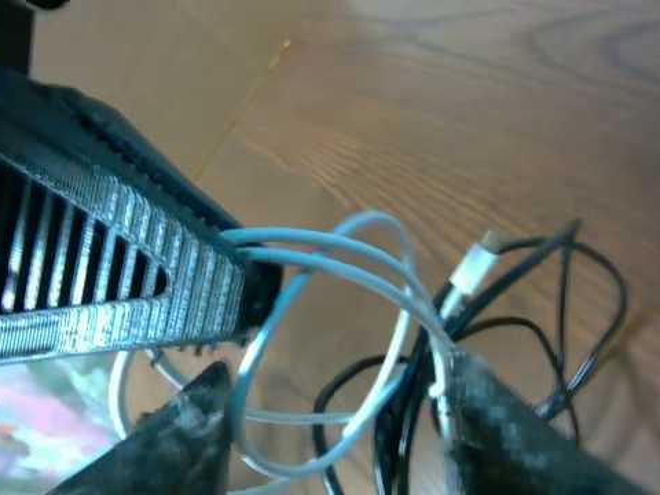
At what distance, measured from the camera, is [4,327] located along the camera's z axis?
0.081m

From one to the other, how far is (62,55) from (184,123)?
21.4 centimetres

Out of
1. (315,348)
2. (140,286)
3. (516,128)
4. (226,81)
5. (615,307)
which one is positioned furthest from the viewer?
(226,81)

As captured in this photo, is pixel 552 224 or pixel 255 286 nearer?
pixel 255 286

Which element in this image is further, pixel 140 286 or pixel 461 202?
pixel 461 202

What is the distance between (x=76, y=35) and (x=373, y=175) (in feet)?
1.765

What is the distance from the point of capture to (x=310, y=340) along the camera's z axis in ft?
1.587

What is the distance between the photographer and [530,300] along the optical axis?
0.345 metres

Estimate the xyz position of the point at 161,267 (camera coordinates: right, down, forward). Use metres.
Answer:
(-0.030, 0.004, 0.079)

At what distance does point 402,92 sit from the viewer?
562mm

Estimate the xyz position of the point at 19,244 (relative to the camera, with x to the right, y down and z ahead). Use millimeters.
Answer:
(-57, -1, 82)

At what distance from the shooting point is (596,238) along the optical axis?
0.332 meters

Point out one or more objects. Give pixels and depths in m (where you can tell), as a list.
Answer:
- table (513, 110): 0.434 m
- white cable (369, 277)

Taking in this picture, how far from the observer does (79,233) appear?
80 millimetres

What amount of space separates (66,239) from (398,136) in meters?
0.487

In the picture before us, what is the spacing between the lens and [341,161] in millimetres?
584

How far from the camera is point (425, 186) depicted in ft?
1.537

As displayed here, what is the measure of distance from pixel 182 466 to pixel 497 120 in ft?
1.476
